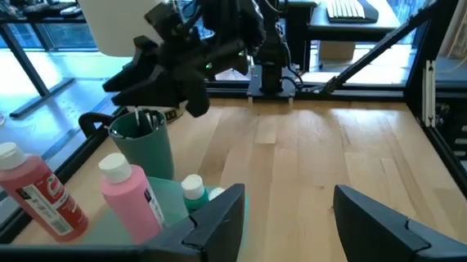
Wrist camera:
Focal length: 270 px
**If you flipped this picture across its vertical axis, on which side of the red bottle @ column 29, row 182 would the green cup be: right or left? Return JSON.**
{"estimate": "left"}

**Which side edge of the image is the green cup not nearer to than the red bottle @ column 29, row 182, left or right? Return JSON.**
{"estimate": "left"}

